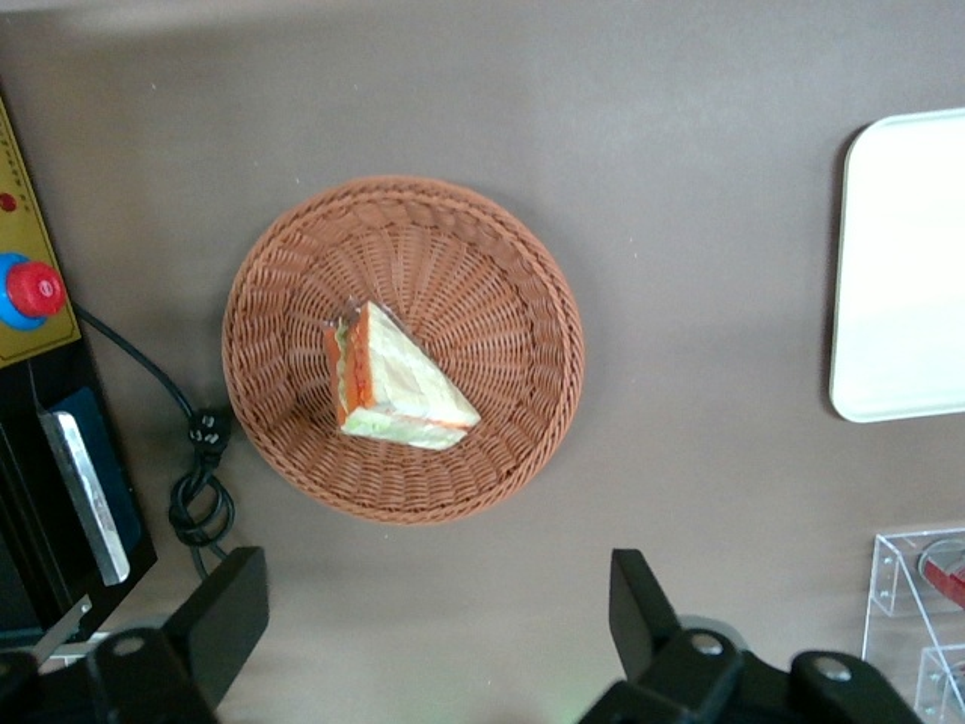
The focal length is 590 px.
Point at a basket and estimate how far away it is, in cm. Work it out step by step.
Location: (498, 242)
Endpoints: (222, 349), (584, 349)
Span in the image = 584 - 222 = 362 px
Physical span: about 29.4 cm
Distance = focal length * physical span / span in the image = 590 * 29.4 / 362 = 47.9 cm
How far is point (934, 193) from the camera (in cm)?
49.1
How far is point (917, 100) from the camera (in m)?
0.472
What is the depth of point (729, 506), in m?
0.575
